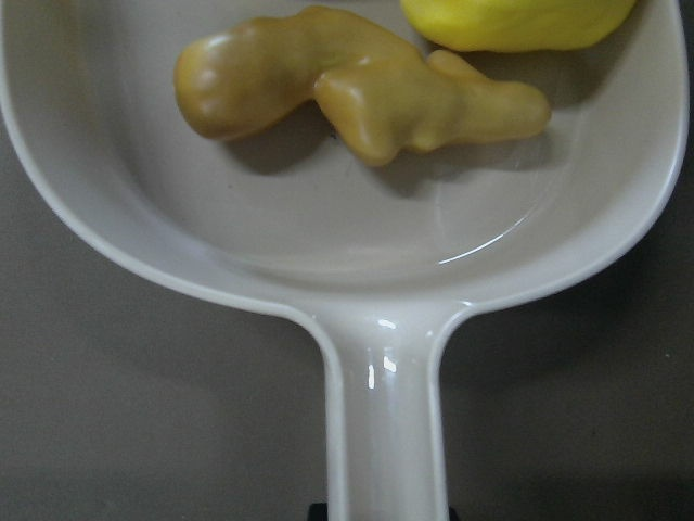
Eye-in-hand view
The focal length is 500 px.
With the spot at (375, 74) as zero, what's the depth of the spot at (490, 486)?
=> 4.7 centimeters
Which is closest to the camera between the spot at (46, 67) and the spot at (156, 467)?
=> The spot at (46, 67)
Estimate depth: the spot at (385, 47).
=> 17.8 centimeters
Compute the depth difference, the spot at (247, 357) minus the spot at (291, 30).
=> 3.5 centimeters
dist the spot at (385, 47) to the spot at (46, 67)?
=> 11.9 centimeters
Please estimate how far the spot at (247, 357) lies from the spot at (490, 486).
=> 11.9 centimeters
